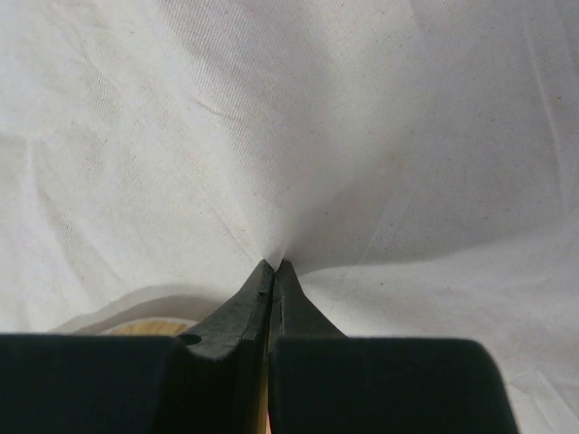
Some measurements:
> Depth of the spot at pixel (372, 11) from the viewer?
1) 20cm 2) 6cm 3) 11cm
3) 11cm
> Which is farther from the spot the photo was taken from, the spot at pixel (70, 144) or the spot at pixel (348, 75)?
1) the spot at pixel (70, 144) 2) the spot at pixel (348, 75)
1) the spot at pixel (70, 144)
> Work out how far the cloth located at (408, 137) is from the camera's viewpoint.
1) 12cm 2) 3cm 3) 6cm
1) 12cm
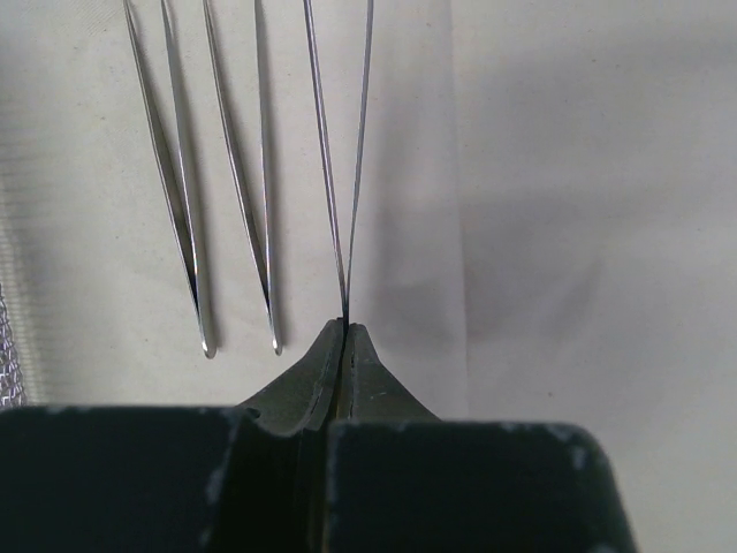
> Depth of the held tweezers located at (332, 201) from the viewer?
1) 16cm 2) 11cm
1) 16cm
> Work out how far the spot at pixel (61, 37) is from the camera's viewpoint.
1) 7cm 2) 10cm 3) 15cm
3) 15cm
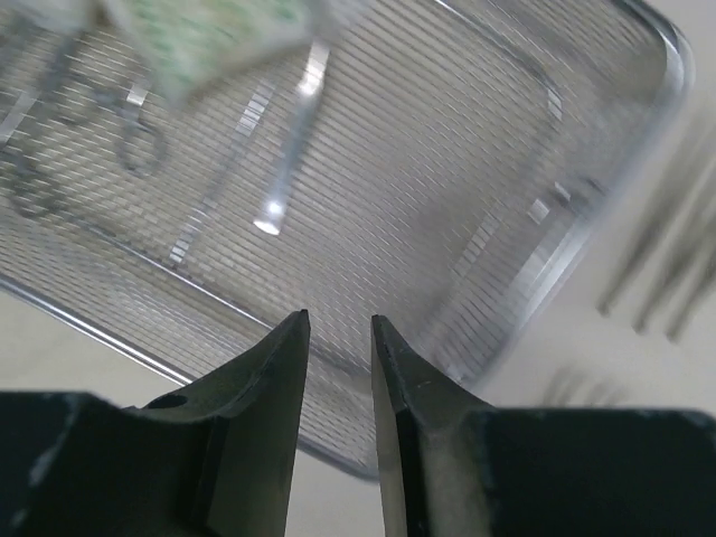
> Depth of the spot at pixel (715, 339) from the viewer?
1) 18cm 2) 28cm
2) 28cm
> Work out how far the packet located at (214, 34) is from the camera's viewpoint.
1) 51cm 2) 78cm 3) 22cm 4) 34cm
3) 22cm
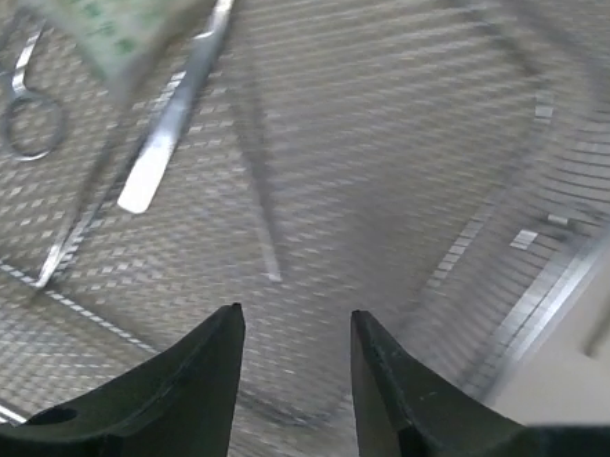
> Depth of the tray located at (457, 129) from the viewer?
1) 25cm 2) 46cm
1) 25cm
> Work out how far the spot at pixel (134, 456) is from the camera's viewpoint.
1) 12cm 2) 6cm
2) 6cm
